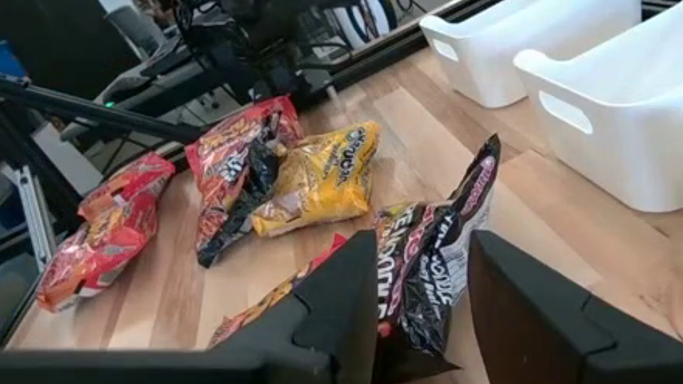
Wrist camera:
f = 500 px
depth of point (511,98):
45.9 centimetres
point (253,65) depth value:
71.8 centimetres
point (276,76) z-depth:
73.0 centimetres
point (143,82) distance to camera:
125.6 centimetres
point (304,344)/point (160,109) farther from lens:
point (160,109)
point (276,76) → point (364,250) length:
66.8 centimetres
